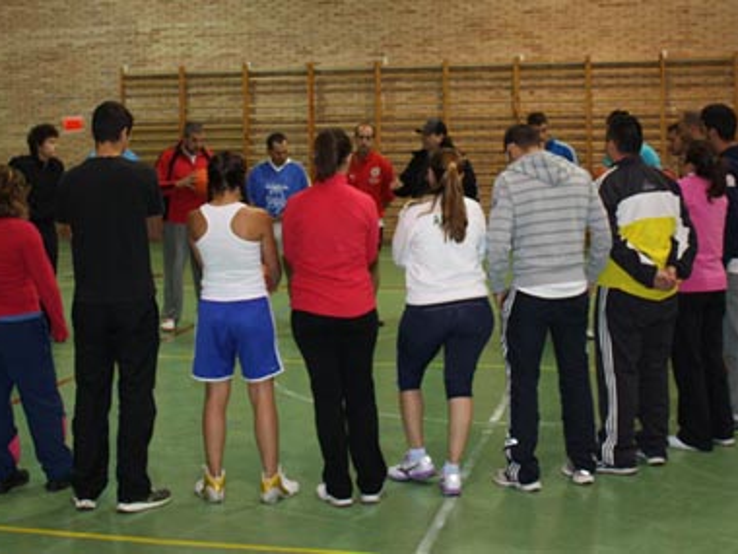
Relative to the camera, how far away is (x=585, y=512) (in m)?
5.34

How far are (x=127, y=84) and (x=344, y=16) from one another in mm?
4033

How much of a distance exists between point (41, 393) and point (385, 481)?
182cm

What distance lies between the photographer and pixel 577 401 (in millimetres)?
5689

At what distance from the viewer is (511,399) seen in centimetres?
567

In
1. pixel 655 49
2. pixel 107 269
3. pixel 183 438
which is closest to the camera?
pixel 107 269

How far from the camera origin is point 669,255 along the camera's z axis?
583cm

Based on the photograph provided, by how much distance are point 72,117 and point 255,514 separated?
1555cm

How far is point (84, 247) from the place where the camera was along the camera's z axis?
16.9 ft

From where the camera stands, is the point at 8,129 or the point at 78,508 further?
the point at 8,129

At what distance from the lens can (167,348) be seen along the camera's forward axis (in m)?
9.67

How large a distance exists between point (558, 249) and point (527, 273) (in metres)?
0.19

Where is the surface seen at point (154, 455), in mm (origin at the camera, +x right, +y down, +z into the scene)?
(-1247, 1038, 6421)

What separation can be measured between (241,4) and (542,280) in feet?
47.4

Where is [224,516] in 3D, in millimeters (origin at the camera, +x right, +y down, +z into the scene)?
(-696, 1150, 5330)

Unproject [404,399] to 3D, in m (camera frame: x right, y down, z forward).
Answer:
(0.18, 0.62, 5.62)

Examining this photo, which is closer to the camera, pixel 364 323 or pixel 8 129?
pixel 364 323

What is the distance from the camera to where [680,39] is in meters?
17.7

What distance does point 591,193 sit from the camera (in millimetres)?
5522

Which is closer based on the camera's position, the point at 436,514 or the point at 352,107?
the point at 436,514

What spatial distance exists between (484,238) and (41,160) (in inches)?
202

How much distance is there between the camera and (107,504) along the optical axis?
5512mm

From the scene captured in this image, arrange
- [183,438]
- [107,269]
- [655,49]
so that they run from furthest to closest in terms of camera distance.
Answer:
[655,49] → [183,438] → [107,269]
